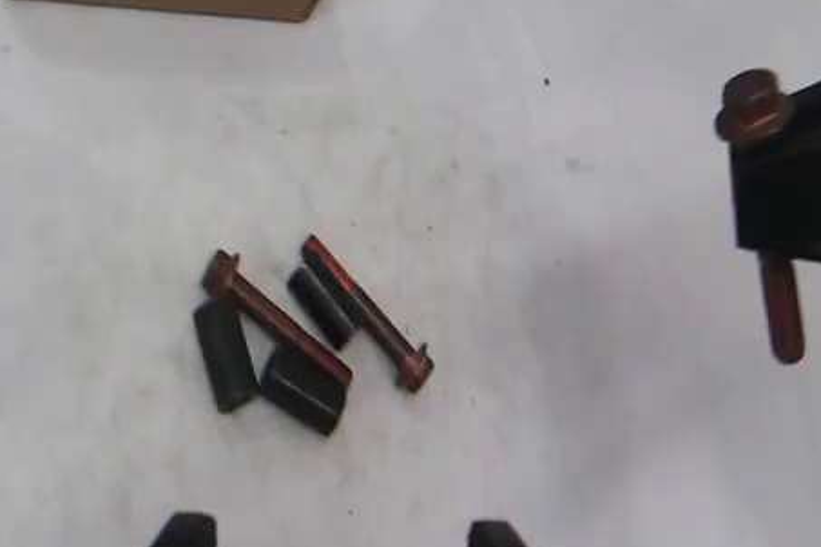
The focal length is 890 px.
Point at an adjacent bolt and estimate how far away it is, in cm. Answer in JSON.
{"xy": [412, 361], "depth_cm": 32.2}
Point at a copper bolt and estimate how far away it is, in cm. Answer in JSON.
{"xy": [222, 279], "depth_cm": 30.1}
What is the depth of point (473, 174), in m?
0.380
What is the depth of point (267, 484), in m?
0.296
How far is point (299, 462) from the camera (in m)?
0.303
